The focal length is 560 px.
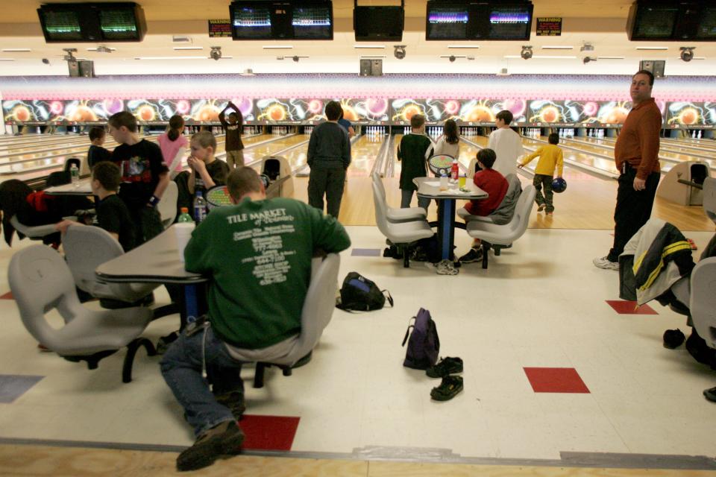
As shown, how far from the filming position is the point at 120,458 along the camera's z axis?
206cm

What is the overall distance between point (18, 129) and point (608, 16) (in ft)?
58.4

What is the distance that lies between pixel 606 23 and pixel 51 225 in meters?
7.59

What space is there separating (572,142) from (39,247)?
49.9ft

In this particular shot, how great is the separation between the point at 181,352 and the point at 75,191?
268cm

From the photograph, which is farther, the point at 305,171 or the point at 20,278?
the point at 305,171

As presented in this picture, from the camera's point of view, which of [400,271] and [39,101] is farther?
[39,101]

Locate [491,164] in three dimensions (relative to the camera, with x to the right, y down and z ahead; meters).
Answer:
(1.10, -0.61, 4.64)

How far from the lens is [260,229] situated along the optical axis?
2072 mm

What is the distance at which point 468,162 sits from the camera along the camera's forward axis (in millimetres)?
11156

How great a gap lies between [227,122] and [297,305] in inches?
217

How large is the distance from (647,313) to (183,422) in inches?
112

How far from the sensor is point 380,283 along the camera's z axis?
414 cm

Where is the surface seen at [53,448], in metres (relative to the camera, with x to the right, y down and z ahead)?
(-1.14, 0.79, 2.12)

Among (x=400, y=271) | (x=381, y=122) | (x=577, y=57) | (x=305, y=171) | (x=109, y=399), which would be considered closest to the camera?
(x=109, y=399)

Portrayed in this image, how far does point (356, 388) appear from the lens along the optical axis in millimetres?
2629

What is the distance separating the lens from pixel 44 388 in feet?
8.64

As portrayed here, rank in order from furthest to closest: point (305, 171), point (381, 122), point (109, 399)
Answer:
point (381, 122) > point (305, 171) > point (109, 399)

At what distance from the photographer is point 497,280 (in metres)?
4.22

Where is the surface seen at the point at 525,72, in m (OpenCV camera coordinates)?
(4.86, -4.81, 16.38)

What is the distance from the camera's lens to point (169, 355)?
2.23m

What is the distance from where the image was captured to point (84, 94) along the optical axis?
1783 cm

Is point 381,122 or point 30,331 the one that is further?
point 381,122
